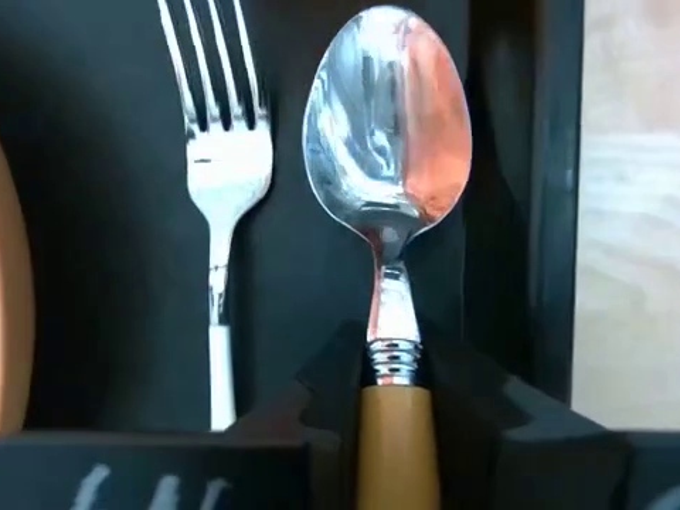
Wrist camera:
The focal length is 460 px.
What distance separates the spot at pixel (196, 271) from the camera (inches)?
5.2 in
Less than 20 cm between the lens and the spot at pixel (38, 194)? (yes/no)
yes
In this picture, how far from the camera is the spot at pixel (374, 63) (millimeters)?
105 mm
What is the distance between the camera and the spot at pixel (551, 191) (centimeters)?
10.1 cm
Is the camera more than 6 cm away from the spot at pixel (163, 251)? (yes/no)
yes
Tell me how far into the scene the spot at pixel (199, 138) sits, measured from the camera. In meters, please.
0.125 m
